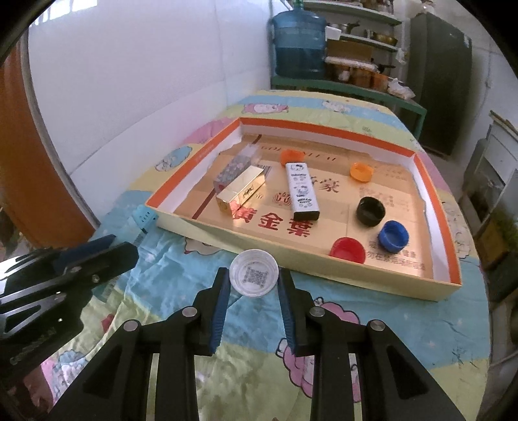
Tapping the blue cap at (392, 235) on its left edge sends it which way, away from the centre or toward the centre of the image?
Away from the centre.
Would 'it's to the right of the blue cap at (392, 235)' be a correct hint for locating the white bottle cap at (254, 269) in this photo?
No.
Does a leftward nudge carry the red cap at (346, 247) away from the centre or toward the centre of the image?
Toward the centre.
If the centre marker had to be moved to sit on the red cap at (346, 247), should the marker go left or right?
Right.
